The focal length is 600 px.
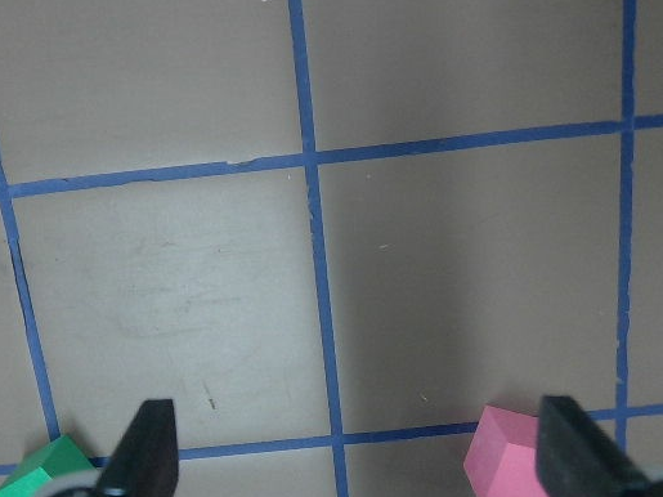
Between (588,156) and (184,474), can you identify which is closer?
(588,156)

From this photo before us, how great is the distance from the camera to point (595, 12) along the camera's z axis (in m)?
0.440

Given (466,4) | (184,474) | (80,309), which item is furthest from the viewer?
(184,474)

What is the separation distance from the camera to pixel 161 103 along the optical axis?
0.443 m

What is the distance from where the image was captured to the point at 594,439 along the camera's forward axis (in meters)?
0.121

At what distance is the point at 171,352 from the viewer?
0.483 m

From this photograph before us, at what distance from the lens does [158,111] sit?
444 mm

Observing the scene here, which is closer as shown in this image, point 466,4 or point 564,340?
point 466,4

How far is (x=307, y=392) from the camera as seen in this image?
0.494m

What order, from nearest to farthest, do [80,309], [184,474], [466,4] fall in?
[466,4] < [80,309] < [184,474]

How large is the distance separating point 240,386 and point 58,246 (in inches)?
7.14

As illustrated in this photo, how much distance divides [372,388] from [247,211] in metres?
0.177

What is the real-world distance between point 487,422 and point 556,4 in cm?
32.1

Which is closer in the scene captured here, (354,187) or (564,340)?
(354,187)

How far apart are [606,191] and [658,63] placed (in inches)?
3.83

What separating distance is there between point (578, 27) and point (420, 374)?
287 millimetres

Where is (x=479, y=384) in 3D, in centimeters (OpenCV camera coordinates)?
(12.2, 11.2, 49.7)

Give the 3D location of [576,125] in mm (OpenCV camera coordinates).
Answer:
(182, -91, 456)

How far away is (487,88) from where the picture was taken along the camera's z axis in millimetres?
448

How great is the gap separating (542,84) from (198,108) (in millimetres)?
253

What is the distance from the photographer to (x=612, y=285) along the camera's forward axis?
0.483m

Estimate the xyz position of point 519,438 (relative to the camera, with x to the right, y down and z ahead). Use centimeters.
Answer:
(14.1, 14.3, 45.5)

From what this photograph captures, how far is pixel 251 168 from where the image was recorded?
1.491ft
